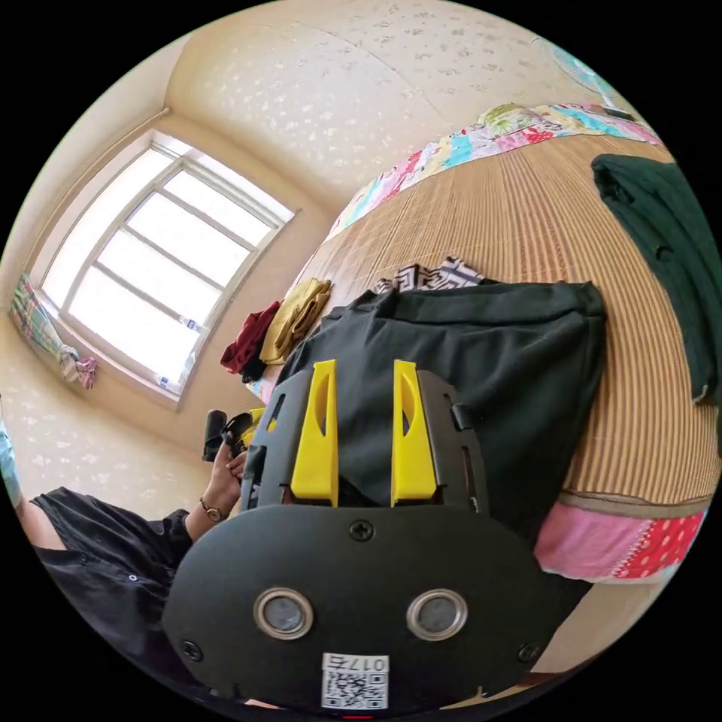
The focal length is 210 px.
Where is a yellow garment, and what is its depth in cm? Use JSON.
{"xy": [301, 307], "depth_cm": 69.6}
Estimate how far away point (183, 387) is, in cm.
135.9
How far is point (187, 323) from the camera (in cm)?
141.8
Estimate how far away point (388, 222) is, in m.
0.672
